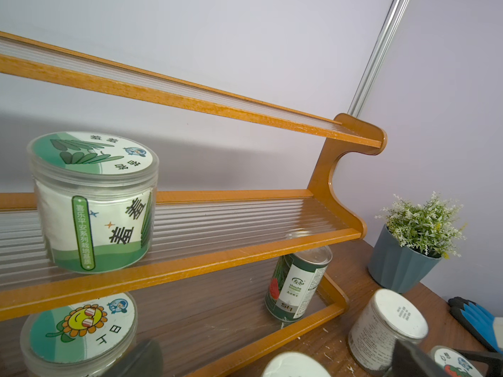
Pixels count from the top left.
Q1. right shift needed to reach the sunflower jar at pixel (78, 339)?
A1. No.

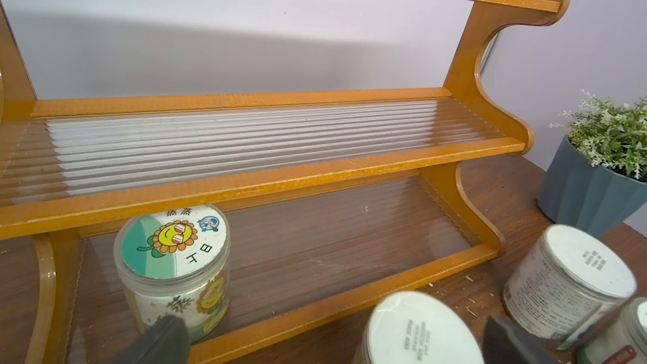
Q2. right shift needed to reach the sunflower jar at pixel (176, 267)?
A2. No.

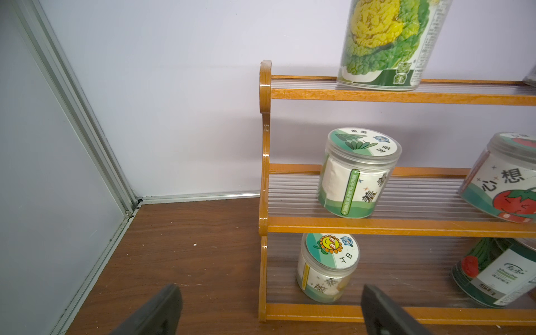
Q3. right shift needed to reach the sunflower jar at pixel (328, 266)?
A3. Yes.

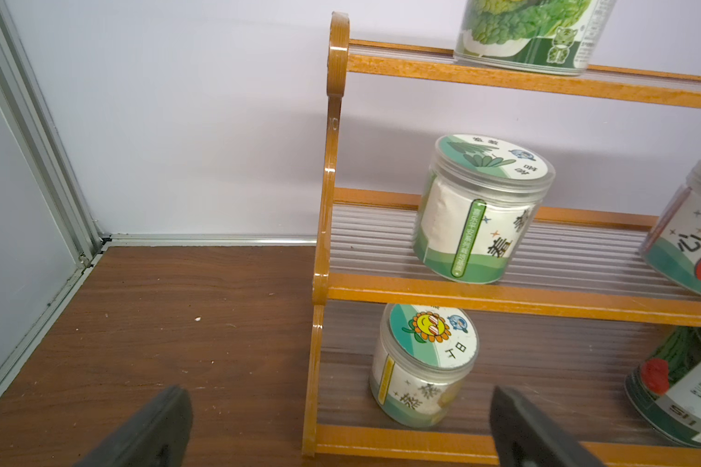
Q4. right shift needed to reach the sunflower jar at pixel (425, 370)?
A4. Yes.

